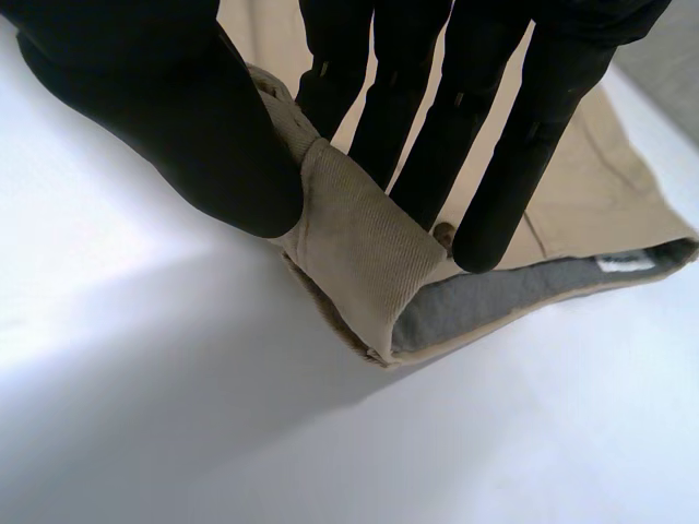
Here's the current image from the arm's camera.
Of pixel (285,68) and pixel (234,471), the more distant from the viewpoint is pixel (285,68).
Pixel (518,283) and pixel (234,471) are 7.1 inches apart.
Behind pixel (93,502), at a greater camera distance, sits pixel (518,283), by 5.0 inches.
distance from pixel (51,202) to pixel (93,502) is roughly 4.2 inches
The distance between the lens and pixel (51,202) is 6.3 inches.
In the real scene, pixel (459,488) and pixel (35,98) are separated by 9.3 inches, point to point.
